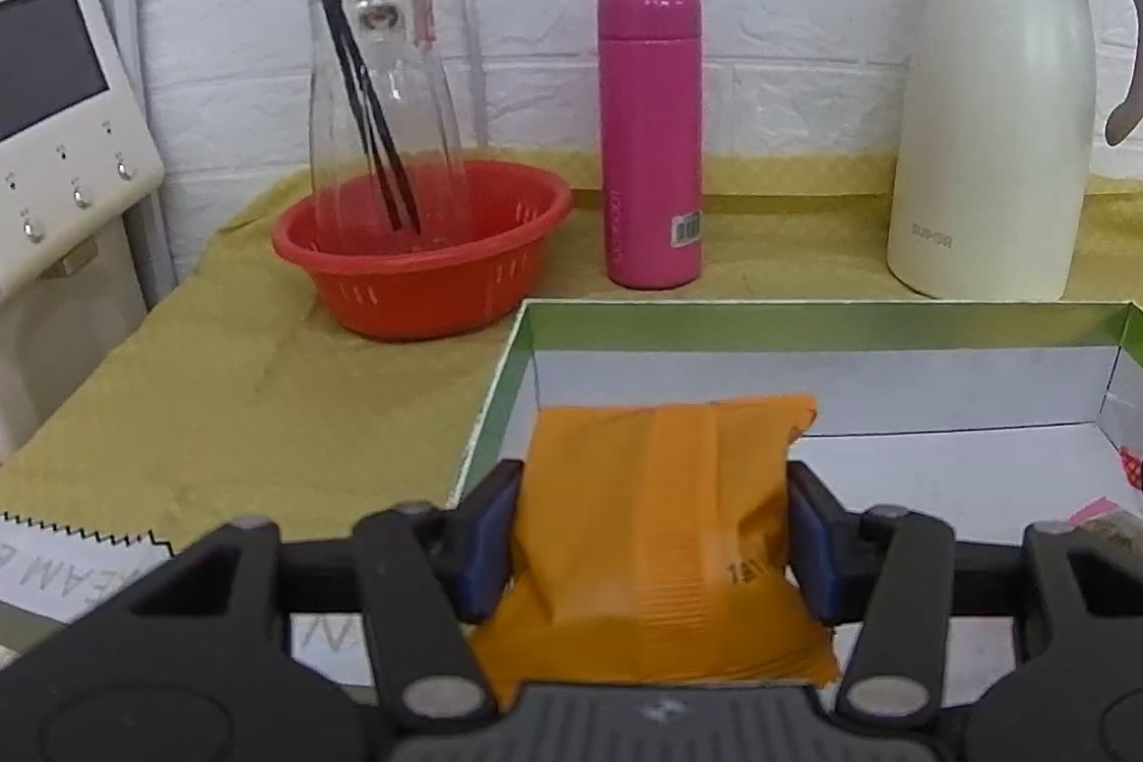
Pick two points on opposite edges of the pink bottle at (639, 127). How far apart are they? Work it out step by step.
Real size ≈ 6.2 cm
Edges: (599, 128), (702, 126)
Size in the image = sqrt((702 - 599)^2 + (128 - 126)^2) = 103 px
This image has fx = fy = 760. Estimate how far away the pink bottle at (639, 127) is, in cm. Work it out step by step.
Distance = focal length * real size / size in the image = 760 * 6.2 / 103 = 45.7 cm
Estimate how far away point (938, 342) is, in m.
0.312
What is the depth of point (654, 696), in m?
0.060
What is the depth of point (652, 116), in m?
0.440
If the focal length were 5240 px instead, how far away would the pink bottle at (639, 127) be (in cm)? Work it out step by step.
Distance = focal length * real size / size in the image = 5240 * 6.2 / 103 = 315.4 cm
